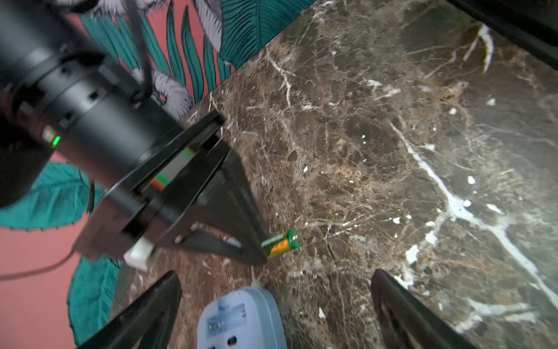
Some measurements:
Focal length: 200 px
**Question:** which is nearer, the battery at (281, 242) or point (134, 85)
**Answer:** Point (134, 85)

**Question:** which is nearer, point (255, 118) or point (404, 197)
**Answer:** Point (404, 197)

**Question:** which is nearer, point (259, 75) or the alarm at (241, 317)
**Answer:** The alarm at (241, 317)

**Question:** which is nearer, point (405, 142) or point (200, 240)
**Answer:** Point (200, 240)

